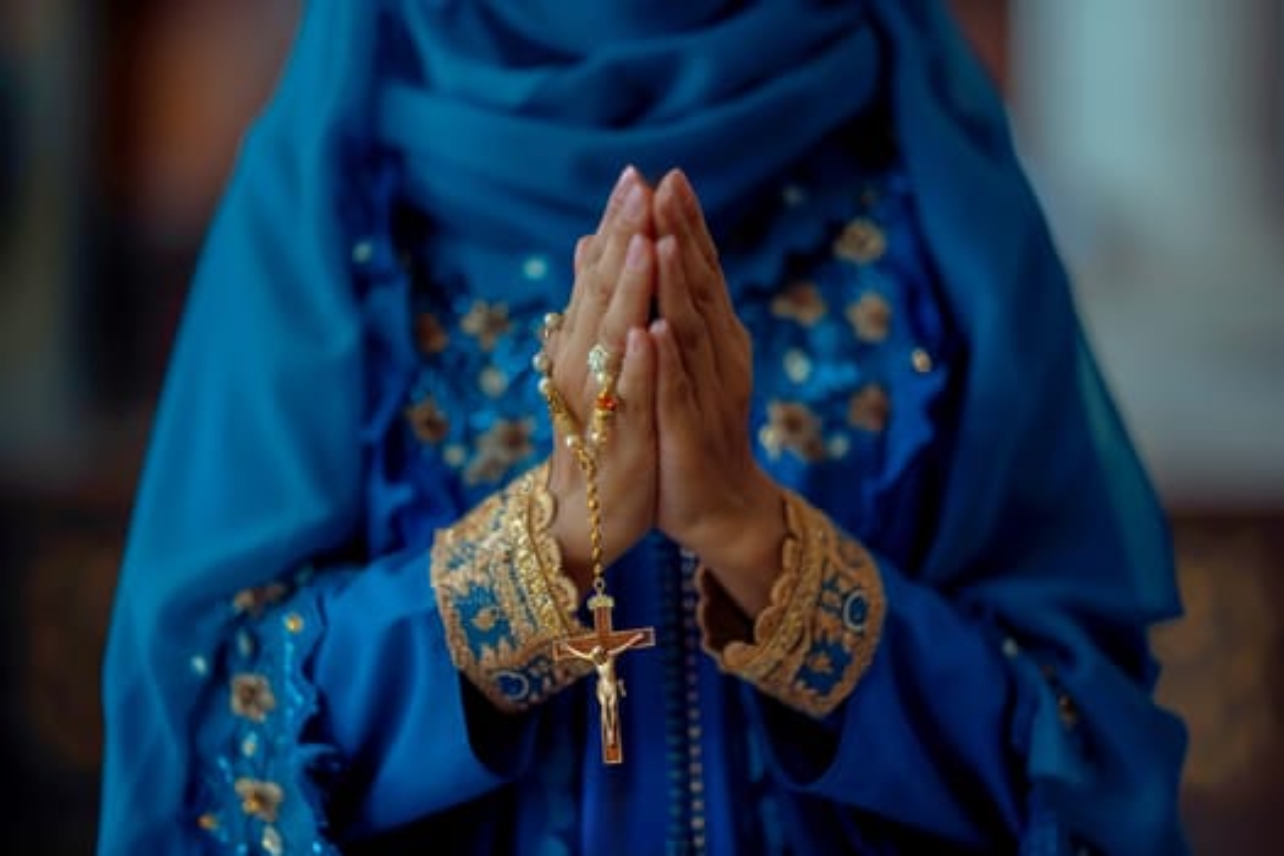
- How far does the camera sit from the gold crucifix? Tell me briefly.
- 104.0 cm or so.
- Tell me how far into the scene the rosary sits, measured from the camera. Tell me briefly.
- 103.7 cm, roughly.
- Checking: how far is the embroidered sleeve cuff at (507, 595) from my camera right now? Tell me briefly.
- Roughly 108.6 cm.
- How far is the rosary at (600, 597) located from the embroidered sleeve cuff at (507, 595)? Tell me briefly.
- They're about 6.3 cm apart.
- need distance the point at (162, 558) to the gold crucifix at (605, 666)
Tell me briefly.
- Straight line: 24.8 cm.
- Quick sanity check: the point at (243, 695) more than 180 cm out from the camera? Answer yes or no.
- no
